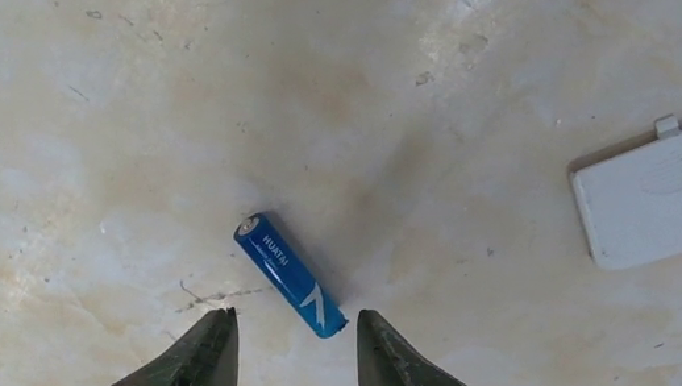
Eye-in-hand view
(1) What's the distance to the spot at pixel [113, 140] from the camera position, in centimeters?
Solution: 14cm
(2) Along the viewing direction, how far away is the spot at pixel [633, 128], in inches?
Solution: 6in
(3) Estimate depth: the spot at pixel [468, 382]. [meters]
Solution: 0.19m
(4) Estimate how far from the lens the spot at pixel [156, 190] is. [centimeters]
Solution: 15cm
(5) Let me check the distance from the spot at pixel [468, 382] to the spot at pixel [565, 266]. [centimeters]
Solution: 5cm
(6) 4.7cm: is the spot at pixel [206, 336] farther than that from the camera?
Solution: yes
